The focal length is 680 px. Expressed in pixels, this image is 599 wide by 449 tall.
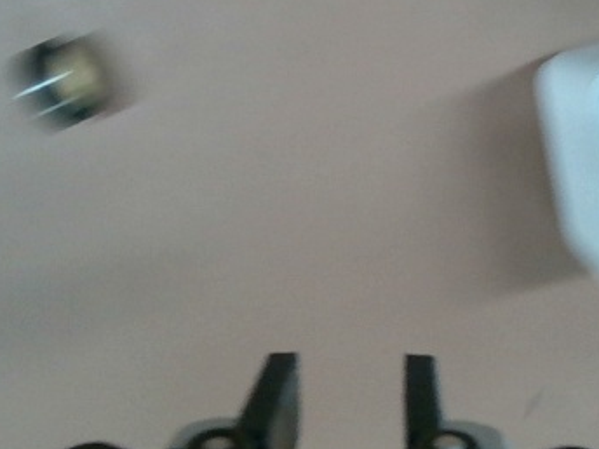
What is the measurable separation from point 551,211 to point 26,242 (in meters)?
0.367

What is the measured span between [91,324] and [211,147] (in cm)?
15.8

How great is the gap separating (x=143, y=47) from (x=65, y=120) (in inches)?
2.75

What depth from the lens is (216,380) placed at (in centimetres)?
52.0

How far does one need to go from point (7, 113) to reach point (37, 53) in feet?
0.152

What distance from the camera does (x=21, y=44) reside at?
452 millimetres

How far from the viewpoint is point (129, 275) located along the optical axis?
1.632ft

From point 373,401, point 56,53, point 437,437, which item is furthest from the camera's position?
point 373,401

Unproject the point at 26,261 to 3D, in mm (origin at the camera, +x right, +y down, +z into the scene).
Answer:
(-186, 24, 498)

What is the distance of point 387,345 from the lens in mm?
505

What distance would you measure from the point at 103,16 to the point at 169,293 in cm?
19.4

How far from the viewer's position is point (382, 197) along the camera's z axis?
18.50 inches

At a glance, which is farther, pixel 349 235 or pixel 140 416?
pixel 140 416

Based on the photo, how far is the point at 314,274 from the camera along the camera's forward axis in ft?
1.608

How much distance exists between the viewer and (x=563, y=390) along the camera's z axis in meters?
0.511

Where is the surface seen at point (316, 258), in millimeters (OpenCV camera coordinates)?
(13, 23, 486)

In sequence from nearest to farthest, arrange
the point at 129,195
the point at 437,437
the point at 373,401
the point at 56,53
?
the point at 437,437
the point at 56,53
the point at 129,195
the point at 373,401

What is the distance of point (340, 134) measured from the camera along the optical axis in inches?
18.05

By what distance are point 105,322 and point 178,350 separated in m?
0.055

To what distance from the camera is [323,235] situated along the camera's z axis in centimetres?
48.1

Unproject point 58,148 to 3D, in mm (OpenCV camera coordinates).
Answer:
(-159, -52, 472)

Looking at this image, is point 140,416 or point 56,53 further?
point 140,416

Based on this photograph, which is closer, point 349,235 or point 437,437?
point 437,437
